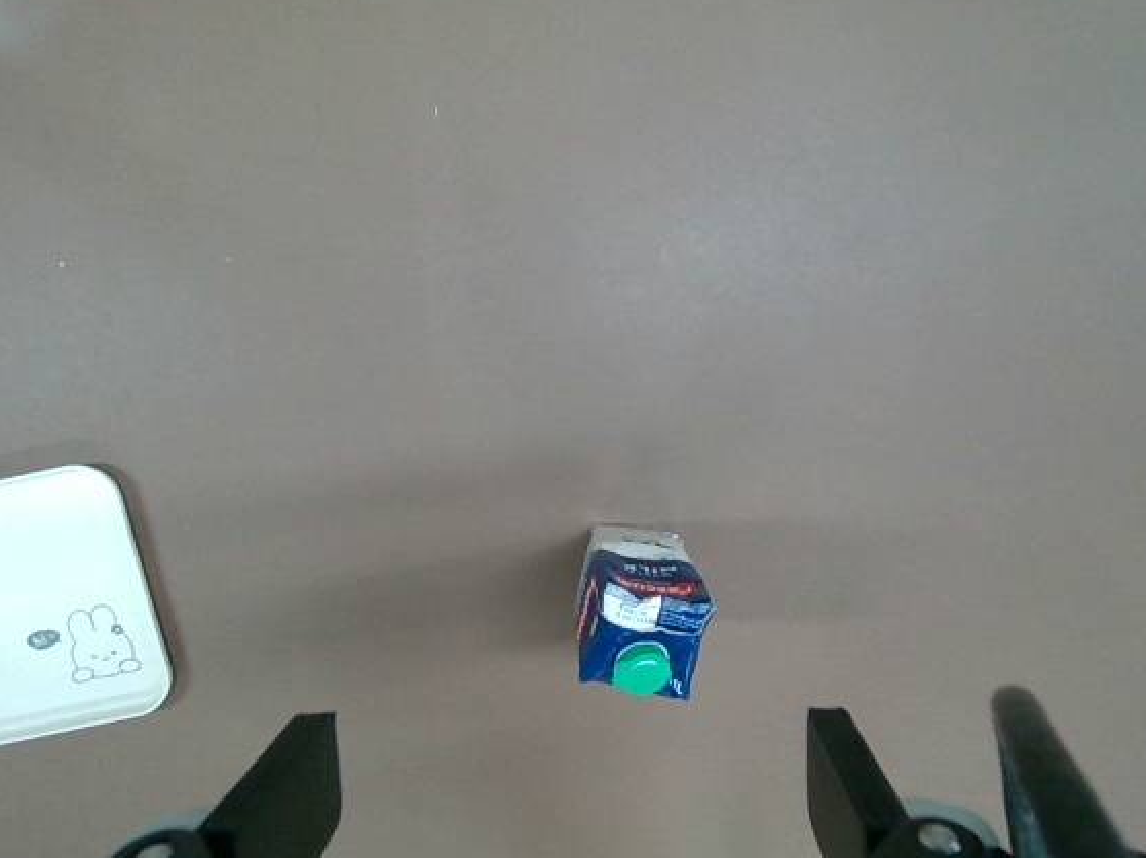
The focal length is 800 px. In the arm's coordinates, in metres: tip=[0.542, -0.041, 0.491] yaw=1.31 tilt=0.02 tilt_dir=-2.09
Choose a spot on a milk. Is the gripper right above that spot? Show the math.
Milk: at (643, 616)
Where the gripper would land: (618, 440)
Error right in the image ≈ 0.018 m
Error up in the image ≈ -0.081 m
Image right, in the arm's axes = (cos(yaw), sin(yaw)) = (cos(1.31), sin(1.31)) = (0.258, 0.966)
Image up, in the arm's axes = (-sin(yaw), cos(yaw)) = (-0.966, 0.258)
Move = error right × image right + error up × image up = 0.018 × (0.258, 0.966) + (-0.081) × (-0.966, 0.258) = (0.083, -0.004) m
Target = tip + move = (0.542, -0.041) + (0.083, -0.004) = (0.625, -0.045) m
Length of the move = √(0.083² + (-0.004)²) = 0.083 m
Lined up (within 0.02 m)? 0.083 ≥ 0.02, so no
